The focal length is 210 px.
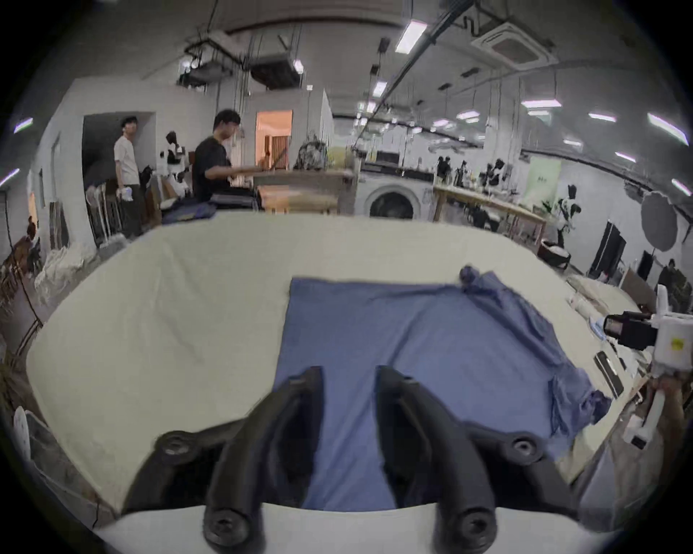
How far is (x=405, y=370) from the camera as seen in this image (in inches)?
11.52

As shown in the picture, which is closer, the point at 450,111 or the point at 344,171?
the point at 344,171

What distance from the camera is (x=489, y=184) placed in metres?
3.389

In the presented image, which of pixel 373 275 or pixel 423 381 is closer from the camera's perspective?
pixel 423 381

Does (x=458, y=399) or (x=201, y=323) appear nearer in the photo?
(x=458, y=399)

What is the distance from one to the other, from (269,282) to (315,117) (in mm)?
6414

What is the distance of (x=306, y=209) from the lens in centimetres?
159.8

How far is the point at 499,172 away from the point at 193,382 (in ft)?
16.416

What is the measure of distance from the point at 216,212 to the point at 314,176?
818 mm

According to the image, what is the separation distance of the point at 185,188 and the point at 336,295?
3.822 meters

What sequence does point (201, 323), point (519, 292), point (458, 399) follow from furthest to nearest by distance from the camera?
1. point (519, 292)
2. point (201, 323)
3. point (458, 399)

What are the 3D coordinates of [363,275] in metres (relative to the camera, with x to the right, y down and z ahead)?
(0.042, -0.006, 0.522)

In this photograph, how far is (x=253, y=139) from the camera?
490.0cm

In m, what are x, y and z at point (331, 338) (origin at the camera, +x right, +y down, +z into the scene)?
(-0.027, 0.103, 0.340)

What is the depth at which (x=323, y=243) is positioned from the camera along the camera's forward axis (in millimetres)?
665

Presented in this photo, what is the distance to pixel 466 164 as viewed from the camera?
536.1 cm

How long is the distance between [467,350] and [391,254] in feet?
1.280

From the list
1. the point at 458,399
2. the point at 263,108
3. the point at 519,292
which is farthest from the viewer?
the point at 263,108

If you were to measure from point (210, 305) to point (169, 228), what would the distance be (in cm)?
66.2

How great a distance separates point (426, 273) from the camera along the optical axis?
561 millimetres

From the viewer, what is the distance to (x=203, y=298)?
0.372m

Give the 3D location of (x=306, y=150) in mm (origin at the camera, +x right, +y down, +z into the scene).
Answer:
(-330, -1034, 1454)

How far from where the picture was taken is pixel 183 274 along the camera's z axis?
16.76 inches
